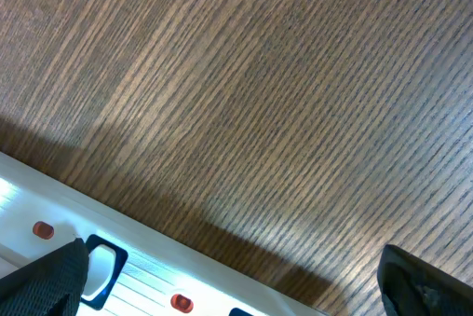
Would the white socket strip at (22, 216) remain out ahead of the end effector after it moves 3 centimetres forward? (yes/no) no
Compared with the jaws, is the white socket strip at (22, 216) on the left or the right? left
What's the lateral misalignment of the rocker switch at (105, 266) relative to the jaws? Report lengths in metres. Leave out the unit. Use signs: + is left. +0.043
